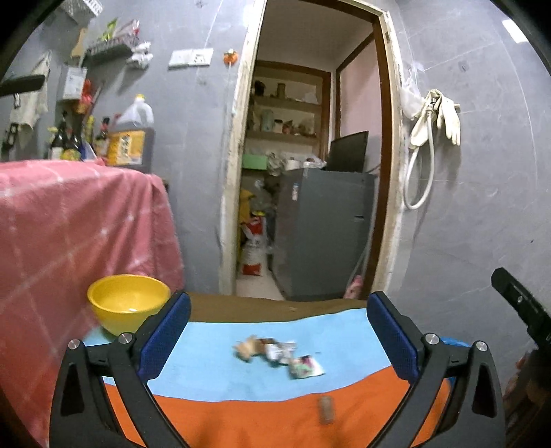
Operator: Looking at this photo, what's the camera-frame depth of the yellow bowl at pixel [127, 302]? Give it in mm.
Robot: approximately 297 millimetres
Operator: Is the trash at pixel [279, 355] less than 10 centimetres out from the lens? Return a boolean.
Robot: false
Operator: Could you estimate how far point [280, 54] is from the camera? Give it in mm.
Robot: approximately 1599 millimetres
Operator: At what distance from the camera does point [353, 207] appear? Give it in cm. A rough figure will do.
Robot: approximately 122 centimetres
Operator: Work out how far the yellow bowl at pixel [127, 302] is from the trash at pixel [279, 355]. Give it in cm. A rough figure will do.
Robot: approximately 28 centimetres
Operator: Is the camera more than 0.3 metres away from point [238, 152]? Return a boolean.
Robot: true
